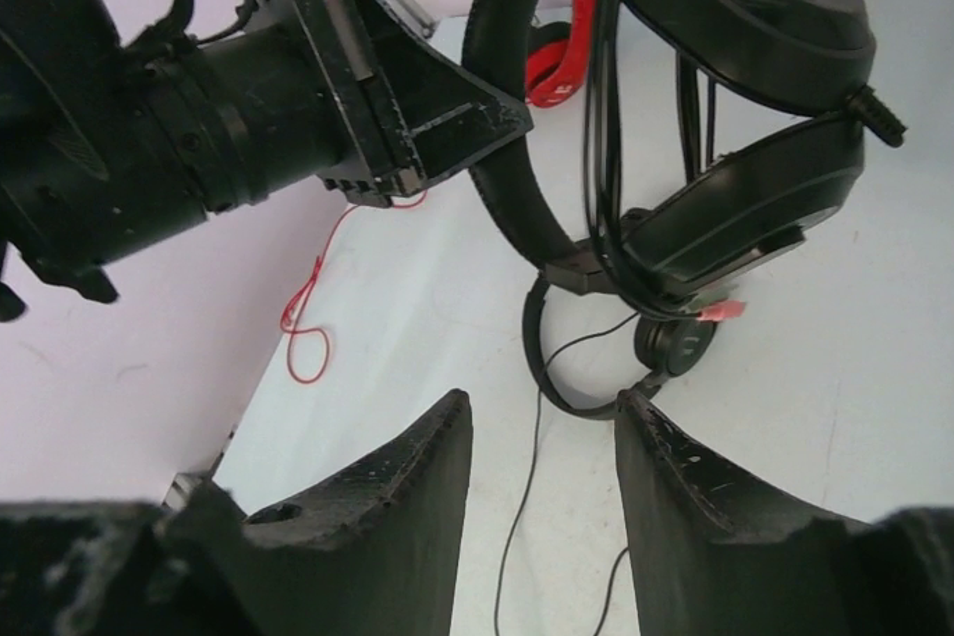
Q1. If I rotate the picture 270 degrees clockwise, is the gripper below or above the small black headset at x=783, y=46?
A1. below

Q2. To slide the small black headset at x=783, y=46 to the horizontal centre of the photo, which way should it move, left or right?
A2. left

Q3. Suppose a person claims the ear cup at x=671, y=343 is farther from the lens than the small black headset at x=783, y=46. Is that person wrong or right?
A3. right

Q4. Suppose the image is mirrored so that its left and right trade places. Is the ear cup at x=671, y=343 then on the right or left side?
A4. left

